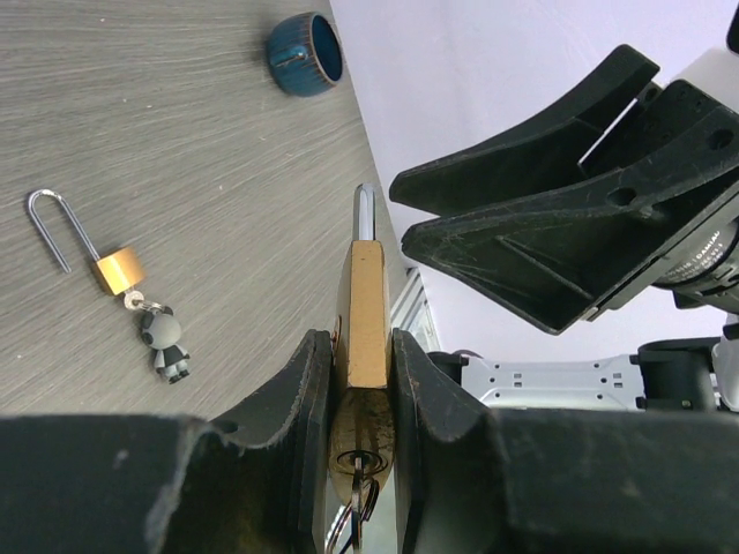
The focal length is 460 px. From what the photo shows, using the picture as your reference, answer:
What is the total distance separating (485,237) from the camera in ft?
0.587

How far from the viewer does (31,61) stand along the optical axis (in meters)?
0.285

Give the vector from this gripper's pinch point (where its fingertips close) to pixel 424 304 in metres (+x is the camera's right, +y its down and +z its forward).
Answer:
(0.110, 0.031, 0.755)

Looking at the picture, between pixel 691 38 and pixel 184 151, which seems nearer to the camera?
pixel 184 151

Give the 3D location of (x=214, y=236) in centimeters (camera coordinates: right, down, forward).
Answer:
(-14.3, -4.0, 41.3)

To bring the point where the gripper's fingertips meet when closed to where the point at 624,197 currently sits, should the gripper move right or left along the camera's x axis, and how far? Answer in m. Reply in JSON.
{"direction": "right", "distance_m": 0.090}

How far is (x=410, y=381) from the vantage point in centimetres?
9.6

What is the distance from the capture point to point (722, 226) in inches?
7.39

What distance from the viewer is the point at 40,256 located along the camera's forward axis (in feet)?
0.913

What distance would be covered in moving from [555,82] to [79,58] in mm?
595

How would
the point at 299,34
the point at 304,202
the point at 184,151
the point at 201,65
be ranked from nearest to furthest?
the point at 184,151 → the point at 201,65 → the point at 299,34 → the point at 304,202

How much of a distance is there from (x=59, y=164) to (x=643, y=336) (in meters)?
0.874

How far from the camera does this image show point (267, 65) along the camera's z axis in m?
0.515

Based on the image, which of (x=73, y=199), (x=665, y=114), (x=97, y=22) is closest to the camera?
(x=665, y=114)

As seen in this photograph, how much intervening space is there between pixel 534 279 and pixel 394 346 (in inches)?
3.76

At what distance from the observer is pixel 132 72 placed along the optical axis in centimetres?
35.1

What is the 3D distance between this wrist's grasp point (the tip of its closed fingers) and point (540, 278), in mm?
88

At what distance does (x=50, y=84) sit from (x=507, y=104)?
59.0cm

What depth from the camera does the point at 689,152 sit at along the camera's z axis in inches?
5.79

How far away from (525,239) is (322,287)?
0.414 meters

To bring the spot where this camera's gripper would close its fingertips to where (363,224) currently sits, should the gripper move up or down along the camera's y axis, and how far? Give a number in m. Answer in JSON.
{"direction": "up", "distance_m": 0.036}

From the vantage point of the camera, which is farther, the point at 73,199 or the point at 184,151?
the point at 184,151

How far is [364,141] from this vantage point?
73.6 centimetres

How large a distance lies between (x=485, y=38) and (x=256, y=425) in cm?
71.9

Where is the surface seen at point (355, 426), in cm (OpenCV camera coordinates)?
(-0.4, 3.6, 11.1)

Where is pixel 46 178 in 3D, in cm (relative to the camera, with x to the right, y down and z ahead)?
(-20.7, -6.5, 28.6)
